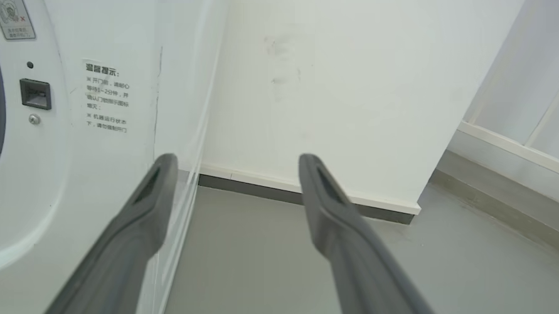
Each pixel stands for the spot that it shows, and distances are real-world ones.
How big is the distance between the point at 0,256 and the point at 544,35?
5.639 feet

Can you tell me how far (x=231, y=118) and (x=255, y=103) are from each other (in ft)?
0.27

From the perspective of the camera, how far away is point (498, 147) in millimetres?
1469

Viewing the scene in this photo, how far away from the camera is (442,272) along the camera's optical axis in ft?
3.09

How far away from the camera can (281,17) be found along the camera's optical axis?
0.77 m

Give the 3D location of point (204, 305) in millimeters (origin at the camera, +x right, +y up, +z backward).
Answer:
(-156, -312, -642)

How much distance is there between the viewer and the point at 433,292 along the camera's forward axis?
847mm

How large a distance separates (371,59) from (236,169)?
1.616 ft

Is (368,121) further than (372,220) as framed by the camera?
No

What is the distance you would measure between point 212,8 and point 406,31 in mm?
584

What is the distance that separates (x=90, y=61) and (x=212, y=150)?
29.86 inches

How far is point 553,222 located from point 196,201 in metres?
1.32

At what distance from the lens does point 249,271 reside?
0.75 meters

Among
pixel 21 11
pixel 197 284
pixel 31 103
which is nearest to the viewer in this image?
pixel 21 11

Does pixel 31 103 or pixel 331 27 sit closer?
pixel 31 103

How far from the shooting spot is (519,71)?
4.381 feet

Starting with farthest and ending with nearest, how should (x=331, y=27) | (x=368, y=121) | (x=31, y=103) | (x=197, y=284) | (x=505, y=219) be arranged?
(x=505, y=219) > (x=368, y=121) > (x=331, y=27) > (x=197, y=284) > (x=31, y=103)

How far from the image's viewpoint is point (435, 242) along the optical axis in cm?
105.5

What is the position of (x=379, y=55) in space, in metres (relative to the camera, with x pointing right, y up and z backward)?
(0.256, 0.263, -0.830)

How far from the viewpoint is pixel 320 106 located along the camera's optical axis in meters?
0.89

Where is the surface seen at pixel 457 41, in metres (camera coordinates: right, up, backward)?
(0.444, 0.291, -0.826)

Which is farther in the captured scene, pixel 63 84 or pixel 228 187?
pixel 228 187

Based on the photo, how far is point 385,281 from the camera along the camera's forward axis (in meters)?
0.07
